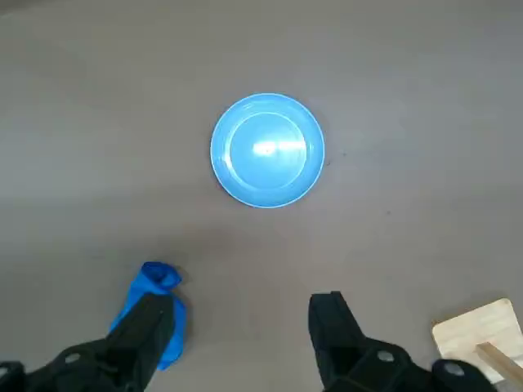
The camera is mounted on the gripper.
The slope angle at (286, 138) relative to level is 1 deg.
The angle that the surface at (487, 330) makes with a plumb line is 89 deg.
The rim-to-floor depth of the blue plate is 0.6in.
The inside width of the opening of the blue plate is 7.3in.
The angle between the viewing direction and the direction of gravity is 6 deg.
